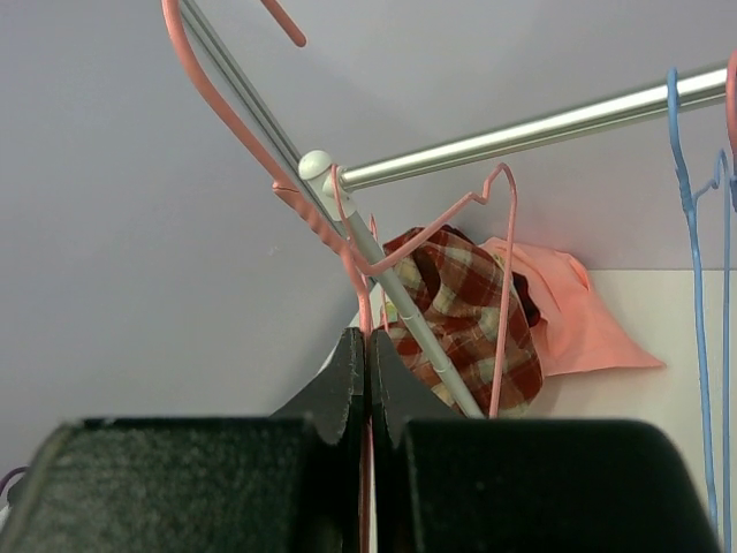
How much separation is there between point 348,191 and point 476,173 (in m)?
0.518

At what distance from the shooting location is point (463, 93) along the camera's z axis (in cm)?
73.0

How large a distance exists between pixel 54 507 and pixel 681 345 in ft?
2.706

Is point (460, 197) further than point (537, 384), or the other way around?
point (460, 197)

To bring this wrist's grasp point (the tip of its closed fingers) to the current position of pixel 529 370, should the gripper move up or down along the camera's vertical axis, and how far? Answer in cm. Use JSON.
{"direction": "down", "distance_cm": 10.8}

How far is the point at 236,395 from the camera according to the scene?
0.981 meters

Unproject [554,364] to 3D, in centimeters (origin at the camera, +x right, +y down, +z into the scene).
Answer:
(28.4, 13.0, 70.3)

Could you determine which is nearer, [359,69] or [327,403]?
[327,403]

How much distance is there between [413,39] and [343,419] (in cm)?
74.6

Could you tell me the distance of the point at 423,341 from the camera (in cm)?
52.4

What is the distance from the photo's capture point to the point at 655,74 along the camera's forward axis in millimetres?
573

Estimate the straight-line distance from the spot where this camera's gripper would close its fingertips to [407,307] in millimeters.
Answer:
342

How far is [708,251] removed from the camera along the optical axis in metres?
0.728

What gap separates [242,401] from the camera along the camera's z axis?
0.991 meters

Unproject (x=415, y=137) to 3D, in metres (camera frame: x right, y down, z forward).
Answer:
(0.079, -0.271, 0.849)

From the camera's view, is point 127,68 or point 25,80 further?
point 127,68

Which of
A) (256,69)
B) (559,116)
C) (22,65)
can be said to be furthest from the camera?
(256,69)

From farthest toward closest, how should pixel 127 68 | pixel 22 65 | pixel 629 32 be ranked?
pixel 127 68, pixel 22 65, pixel 629 32

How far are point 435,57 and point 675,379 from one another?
1.989 feet

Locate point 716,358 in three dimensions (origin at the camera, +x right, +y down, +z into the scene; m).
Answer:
(0.497, 0.112, 0.644)

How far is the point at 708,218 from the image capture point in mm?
685

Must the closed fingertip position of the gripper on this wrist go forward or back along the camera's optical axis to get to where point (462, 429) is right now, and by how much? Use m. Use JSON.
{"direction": "back", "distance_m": 0.116}

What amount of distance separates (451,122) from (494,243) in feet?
0.865

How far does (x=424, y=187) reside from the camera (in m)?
0.937

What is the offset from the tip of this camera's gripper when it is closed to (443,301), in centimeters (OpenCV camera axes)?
(10.4, 0.9, 50.0)

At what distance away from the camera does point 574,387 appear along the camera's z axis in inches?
28.50

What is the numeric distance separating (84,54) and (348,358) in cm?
90.0
